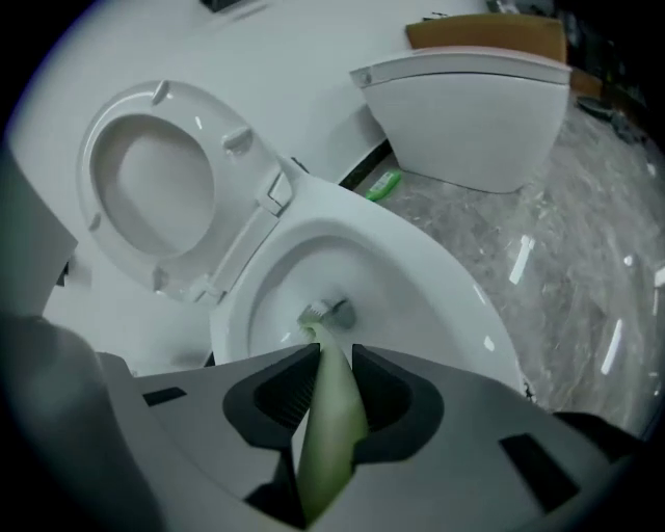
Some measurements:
<question>Which lies at the greater depth: the spot at (440,237) or the spot at (223,259)?</question>
<answer>spot at (440,237)</answer>
<question>Pick the nearer of the spot at (219,218) and the spot at (231,262).</question>
<answer>spot at (219,218)</answer>
<question>Is the spot at (245,322) less than 4 inches away from where the picture was taken?</question>
<answer>No</answer>
